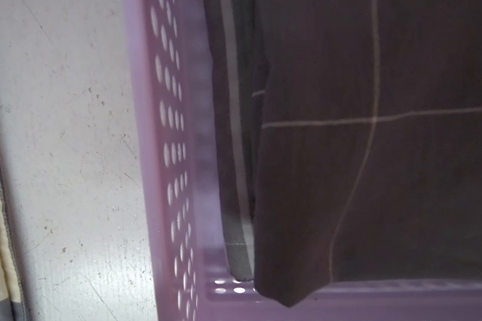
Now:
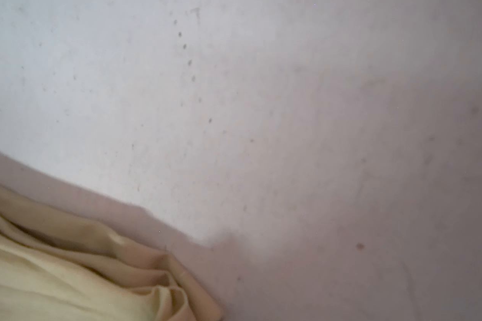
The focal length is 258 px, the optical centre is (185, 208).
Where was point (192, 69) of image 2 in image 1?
out of view
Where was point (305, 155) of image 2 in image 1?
out of view
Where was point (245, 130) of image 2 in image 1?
out of view
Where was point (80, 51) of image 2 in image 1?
out of view
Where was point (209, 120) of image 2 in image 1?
out of view
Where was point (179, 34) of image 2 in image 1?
out of view
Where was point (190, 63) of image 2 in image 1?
out of view
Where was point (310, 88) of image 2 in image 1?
out of view
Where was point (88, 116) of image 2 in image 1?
out of view
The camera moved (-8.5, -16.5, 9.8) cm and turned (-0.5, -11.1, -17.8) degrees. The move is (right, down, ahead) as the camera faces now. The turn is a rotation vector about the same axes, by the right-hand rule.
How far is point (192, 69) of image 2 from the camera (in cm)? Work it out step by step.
In image 1: out of view, so can't triangulate
Depth ≈ 8.5 cm
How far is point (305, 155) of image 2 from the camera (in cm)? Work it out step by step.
In image 1: out of view, so can't triangulate
Depth ≈ 7.6 cm
